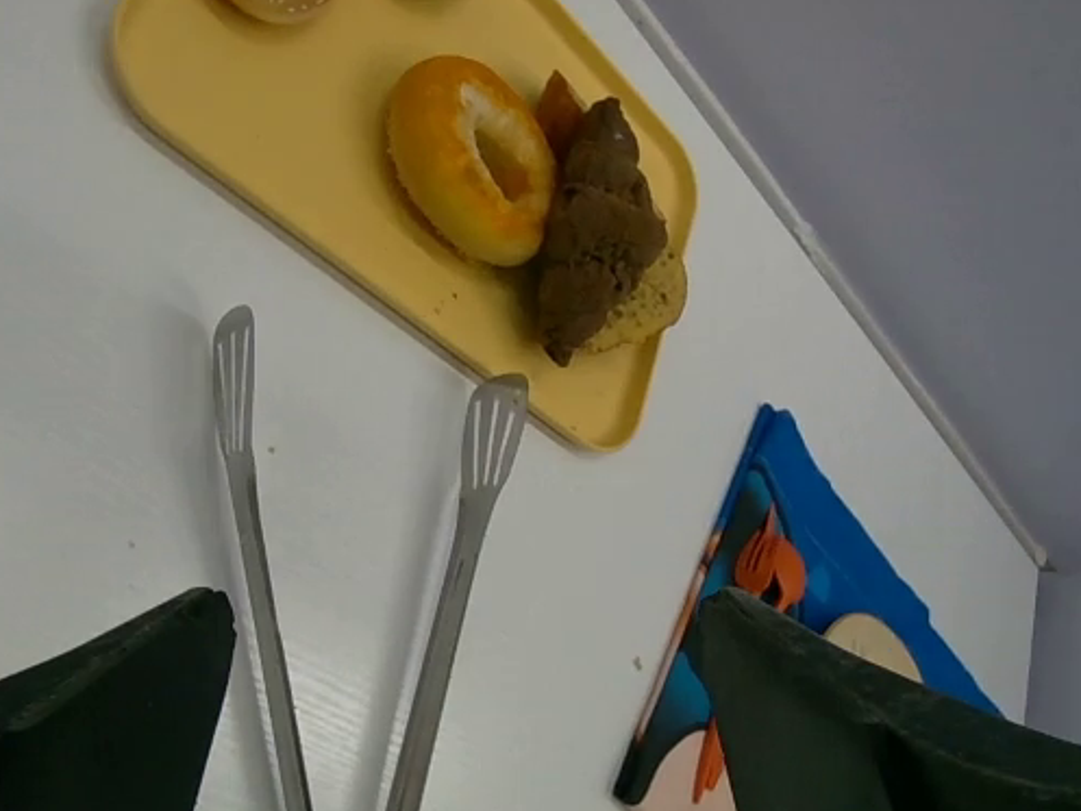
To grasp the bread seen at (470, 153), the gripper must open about 3.6 inches.
